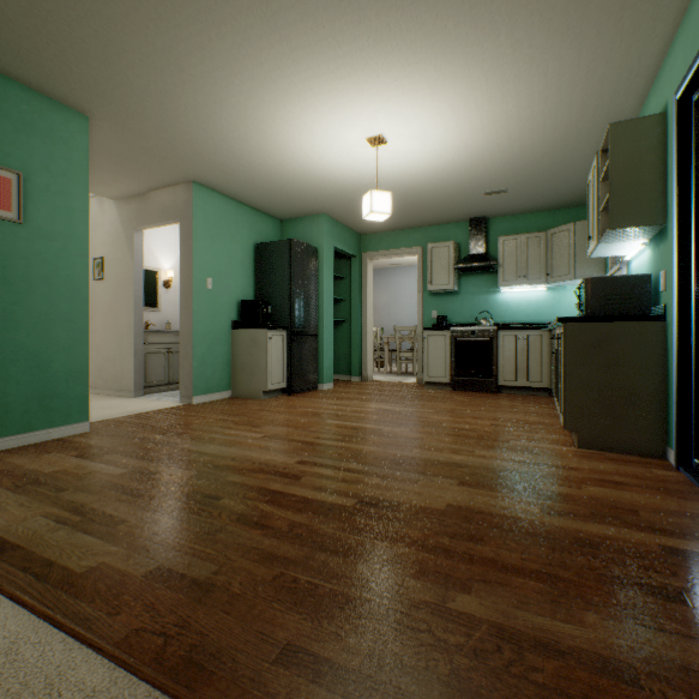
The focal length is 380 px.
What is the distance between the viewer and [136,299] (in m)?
4.70

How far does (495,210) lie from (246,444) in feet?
15.0

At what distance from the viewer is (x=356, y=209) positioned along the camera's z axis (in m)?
5.20

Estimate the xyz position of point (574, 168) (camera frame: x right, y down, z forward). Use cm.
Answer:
(234, -189, 397)

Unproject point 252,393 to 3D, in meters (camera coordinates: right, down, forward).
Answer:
(-1.19, 0.53, 4.68)

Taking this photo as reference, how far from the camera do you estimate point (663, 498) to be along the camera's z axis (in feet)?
6.05

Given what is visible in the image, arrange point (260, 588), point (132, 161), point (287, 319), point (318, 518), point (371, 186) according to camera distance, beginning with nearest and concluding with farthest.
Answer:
point (260, 588)
point (318, 518)
point (132, 161)
point (371, 186)
point (287, 319)

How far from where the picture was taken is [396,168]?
12.9 ft

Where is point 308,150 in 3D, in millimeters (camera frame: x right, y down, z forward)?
(-386, -1872, 3533)

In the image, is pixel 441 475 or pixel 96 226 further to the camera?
pixel 96 226

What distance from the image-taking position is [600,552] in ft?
4.54

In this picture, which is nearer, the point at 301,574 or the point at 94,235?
the point at 301,574

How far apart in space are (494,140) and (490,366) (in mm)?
2782

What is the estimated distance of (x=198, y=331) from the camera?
14.2 feet

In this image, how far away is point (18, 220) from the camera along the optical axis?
2551mm

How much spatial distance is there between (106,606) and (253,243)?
15.2 feet

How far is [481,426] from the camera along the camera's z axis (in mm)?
3279

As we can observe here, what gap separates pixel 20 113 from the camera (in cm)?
255

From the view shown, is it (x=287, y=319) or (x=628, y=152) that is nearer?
(x=628, y=152)

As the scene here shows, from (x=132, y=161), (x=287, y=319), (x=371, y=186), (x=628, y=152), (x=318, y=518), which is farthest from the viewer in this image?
(x=287, y=319)

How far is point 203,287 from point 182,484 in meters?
2.92

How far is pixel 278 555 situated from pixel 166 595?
1.17 feet

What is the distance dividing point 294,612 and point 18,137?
3383 millimetres
